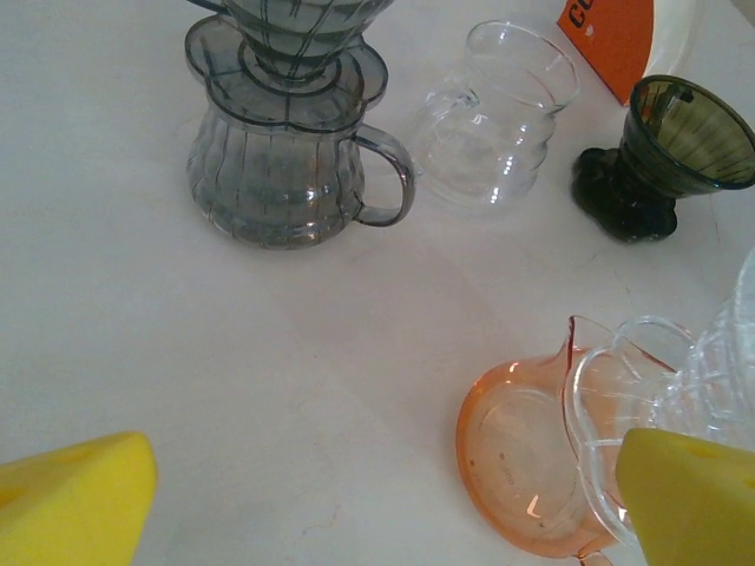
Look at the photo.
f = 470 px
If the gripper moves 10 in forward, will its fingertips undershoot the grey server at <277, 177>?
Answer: Nope
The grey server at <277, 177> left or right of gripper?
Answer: Left
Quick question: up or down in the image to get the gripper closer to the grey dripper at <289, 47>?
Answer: Up
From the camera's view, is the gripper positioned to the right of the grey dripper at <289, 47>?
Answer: Yep
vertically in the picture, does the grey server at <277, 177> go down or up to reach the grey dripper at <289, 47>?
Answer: Up
